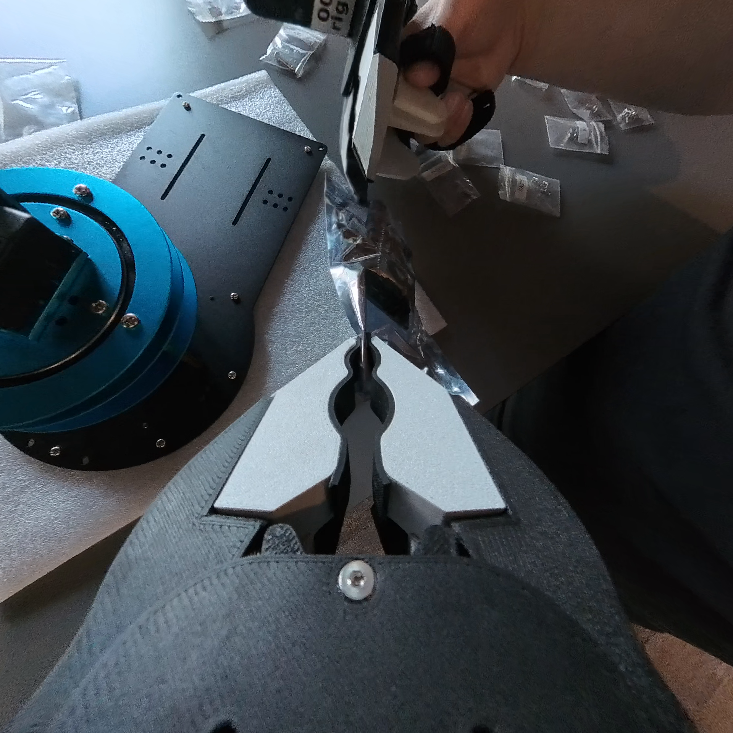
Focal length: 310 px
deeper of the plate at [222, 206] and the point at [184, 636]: plate at [222, 206]
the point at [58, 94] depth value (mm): 243
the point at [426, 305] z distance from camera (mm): 239
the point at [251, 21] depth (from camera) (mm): 292
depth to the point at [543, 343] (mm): 246
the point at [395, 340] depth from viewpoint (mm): 159
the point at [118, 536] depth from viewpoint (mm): 179
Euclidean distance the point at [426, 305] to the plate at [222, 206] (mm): 170
